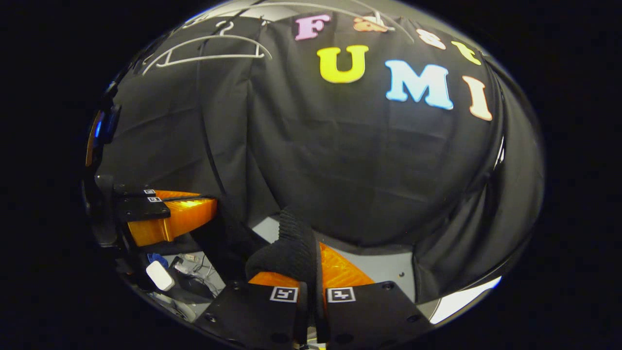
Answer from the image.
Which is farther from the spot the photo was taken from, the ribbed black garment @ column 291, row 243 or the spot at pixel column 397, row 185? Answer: the spot at pixel column 397, row 185
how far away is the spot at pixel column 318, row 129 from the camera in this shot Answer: 797mm
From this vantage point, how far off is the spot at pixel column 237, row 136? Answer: 915mm
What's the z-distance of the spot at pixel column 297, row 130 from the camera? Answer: 844mm
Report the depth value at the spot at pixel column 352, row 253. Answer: 959mm
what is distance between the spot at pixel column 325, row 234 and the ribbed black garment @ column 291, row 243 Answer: 1026mm
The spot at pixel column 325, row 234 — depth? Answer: 1047mm
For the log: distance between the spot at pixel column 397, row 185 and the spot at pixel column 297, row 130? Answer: 648mm
